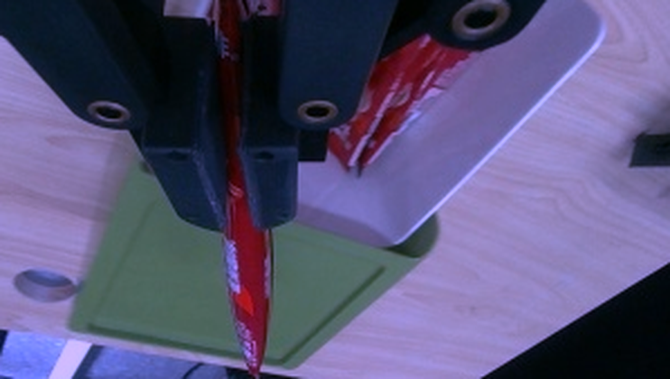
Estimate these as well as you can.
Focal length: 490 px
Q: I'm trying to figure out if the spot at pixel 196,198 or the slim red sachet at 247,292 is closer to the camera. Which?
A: the spot at pixel 196,198
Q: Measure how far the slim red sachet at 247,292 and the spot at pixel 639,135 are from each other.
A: 14.6 inches
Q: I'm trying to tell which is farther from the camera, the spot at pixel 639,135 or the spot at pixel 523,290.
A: the spot at pixel 523,290
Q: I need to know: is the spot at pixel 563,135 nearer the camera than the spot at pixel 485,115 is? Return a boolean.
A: false
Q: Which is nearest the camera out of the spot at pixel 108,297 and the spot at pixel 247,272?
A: the spot at pixel 247,272
